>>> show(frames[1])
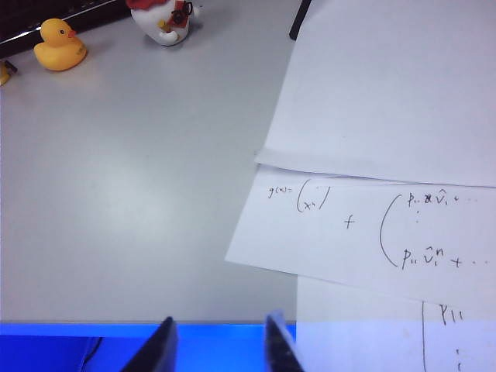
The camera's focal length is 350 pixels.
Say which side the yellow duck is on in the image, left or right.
Left
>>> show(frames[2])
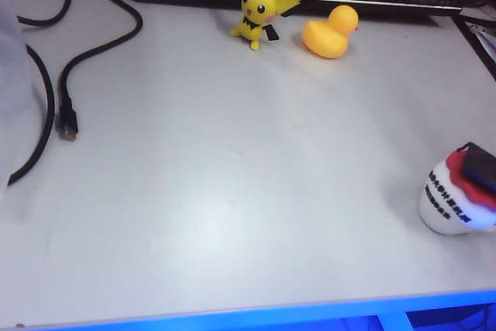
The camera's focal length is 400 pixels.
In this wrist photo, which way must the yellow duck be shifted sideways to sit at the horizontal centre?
Left
